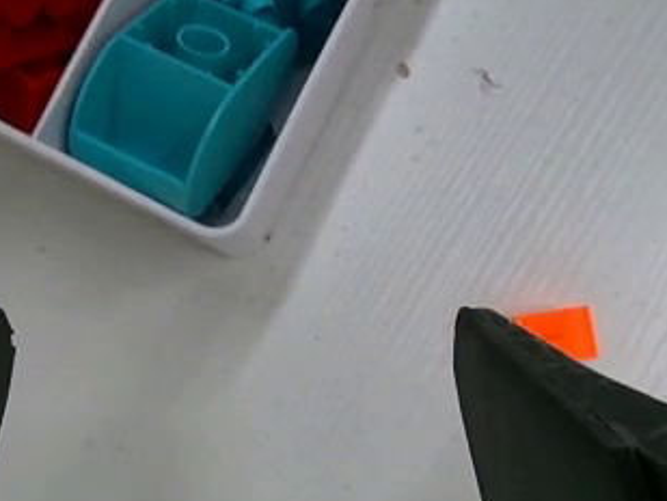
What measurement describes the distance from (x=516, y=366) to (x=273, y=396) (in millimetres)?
158

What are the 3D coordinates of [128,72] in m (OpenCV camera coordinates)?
(-0.047, -0.041, 0.189)

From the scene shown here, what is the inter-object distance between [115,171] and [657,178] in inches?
6.87

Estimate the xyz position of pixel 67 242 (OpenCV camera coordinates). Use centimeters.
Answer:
(-8.6, -0.2, 26.8)

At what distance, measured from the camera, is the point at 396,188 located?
0.273m

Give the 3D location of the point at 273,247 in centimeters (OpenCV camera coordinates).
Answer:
(-2.0, -0.1, 27.0)

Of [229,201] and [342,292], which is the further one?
[342,292]

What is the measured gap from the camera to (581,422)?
9.5cm

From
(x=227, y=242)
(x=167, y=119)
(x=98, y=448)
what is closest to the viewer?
(x=167, y=119)

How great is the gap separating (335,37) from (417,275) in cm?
9.2

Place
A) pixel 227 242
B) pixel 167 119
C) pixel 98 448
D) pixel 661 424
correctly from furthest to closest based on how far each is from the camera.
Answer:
pixel 98 448, pixel 227 242, pixel 167 119, pixel 661 424

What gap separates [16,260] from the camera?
26.7cm

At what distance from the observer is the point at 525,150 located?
27.6 centimetres

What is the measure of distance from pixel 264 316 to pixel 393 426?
0.172 ft

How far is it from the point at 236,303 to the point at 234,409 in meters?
0.033

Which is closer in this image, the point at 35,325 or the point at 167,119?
the point at 167,119

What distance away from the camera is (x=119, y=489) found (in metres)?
0.260

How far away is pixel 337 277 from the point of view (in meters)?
0.270

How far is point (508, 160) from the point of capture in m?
0.275

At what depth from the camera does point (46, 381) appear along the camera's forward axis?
26.3 cm

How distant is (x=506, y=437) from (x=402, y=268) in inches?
5.94

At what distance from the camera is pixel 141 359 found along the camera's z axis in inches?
10.42

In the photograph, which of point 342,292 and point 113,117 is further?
point 342,292
